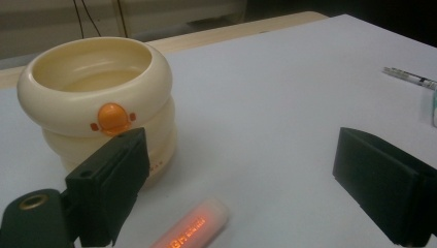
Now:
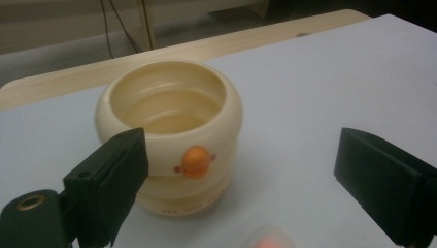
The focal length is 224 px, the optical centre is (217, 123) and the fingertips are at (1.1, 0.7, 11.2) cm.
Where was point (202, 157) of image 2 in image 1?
[118, 114]
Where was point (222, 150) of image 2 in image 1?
[143, 110]
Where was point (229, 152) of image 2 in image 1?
[156, 116]
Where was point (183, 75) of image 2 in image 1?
[120, 53]
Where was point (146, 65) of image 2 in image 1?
[78, 42]
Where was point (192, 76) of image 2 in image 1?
[127, 53]
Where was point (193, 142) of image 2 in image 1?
[108, 99]
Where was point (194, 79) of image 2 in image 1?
[129, 55]
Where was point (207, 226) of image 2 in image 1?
[147, 199]
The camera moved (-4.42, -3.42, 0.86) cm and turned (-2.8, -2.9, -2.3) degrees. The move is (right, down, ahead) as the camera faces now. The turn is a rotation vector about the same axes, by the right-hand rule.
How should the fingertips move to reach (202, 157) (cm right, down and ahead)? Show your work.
Match in image 1: (118, 114)
Lens distortion: small
With the camera's turn undone = (118, 114) rotated by (2.8, 2.9, 2.3) degrees = (132, 100)
Disparity in x = 132 - 202 = -70 px
Pixels from centre = 132 - 217 = -85 px
Depth = (focal length · move right - pixels from centre · move ahead) / disparity = (224 · (-4.42) - (-85) · 0.86) / (-70) = (-990.08 - (-73.1)) / (-70) = -916.98 / (-70) = 13.1 cm
Right of the camera = (x - centre x) · depth / focal length = (202 - 217) · 13.1 / 224 = -0.9 cm
Down from the camera = (y - centre y) · depth / focal length = (157 - 123) · 13.1 / 224 = 2.0 cm
Offset = (right, down, depth) - fingertips = (-0.9, 2.0, 13.1) - (1.1, 0.7, 11.2) = (-2.0, 1.3, 1.9) cm
Between the fingers? no
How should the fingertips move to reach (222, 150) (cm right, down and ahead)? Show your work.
Match in image 1: (143, 110)
Lens distortion: small
With the camera's turn undone = (143, 110) rotated by (2.8, 2.9, 2.3) degrees = (156, 97)
Disparity in x = 156 - 222 = -66 px
Pixels from centre = 156 - 217 = -61 px
Depth = (focal length · move right - pixels from centre · move ahead) / disparity = (224 · (-4.42) - (-61) · 0.86) / (-66) = (-990.08 - (-52.46)) / (-66) = -937.62 / (-66) = 14.2 cm
Right of the camera = (x - centre x) · depth / focal length = (222 - 217) · 14.2 / 224 = 0.3 cm
Down from the camera = (y - centre y) · depth / focal length = (150 - 123) · 14.2 / 224 = 1.7 cm
Offset = (right, down, depth) - fingertips = (0.3, 1.7, 14.2) - (1.1, 0.7, 11.2) = (-0.8, 1.0, 3.0) cm
Between the fingers? no
